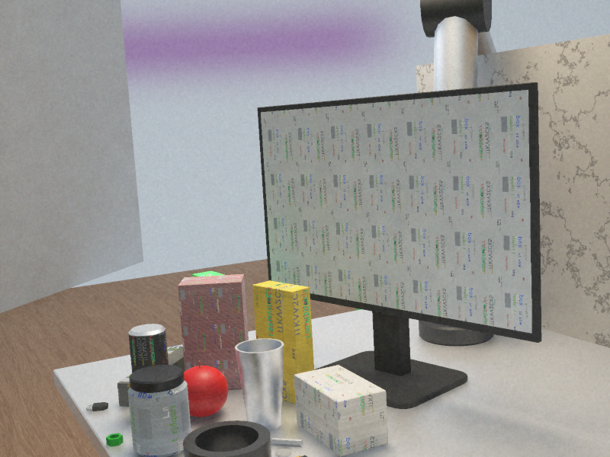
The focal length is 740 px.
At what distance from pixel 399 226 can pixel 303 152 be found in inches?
9.17

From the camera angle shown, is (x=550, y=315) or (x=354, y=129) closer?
(x=354, y=129)

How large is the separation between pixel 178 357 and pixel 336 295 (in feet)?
0.936

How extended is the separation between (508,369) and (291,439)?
1.394 ft

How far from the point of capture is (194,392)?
3.427 ft

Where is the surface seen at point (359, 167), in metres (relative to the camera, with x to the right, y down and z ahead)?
(0.086, -0.095, 1.160)

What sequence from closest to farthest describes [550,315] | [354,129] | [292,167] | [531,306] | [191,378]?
[531,306], [191,378], [354,129], [292,167], [550,315]

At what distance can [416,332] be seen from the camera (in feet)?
4.730

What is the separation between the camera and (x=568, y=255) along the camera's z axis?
1339 millimetres

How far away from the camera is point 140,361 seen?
105.3cm

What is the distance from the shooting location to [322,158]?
1217 mm

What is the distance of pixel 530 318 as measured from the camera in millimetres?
974

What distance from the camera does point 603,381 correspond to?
1.123m

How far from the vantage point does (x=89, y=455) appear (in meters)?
2.519

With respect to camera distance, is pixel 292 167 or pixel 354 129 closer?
pixel 354 129

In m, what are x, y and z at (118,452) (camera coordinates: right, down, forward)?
(-0.246, 0.295, 0.973)

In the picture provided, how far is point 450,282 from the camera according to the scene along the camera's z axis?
106.2 cm

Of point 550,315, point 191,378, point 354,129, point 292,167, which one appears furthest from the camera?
point 550,315

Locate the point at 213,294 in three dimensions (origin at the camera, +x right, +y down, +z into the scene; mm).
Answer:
(-144, 103, 1159)

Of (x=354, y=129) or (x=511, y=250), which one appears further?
(x=354, y=129)

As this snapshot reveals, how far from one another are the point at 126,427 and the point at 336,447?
32.1 cm

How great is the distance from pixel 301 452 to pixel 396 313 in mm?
294

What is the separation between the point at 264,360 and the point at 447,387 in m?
0.304
